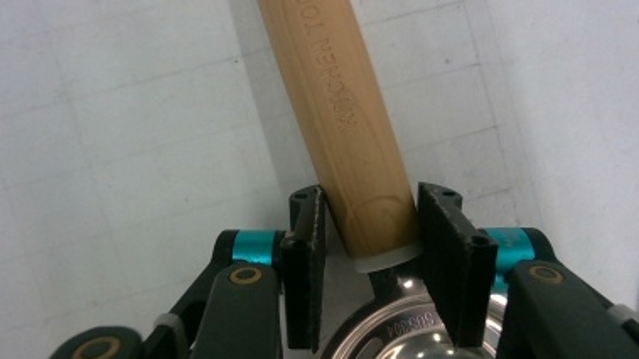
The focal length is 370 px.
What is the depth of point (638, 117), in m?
0.111
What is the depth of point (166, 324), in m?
0.061
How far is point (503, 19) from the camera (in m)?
0.108
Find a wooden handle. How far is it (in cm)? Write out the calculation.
Pixel: (312, 26)
Endpoints: (303, 136), (383, 109)
Apparent size = sqrt((383 - 303)^2 + (136 - 109)^2) = 84 px
Physical size ≈ 2.2 cm
Distance = focal length * physical size / apparent size = 370 * 2.2 / 84 = 9.7 cm
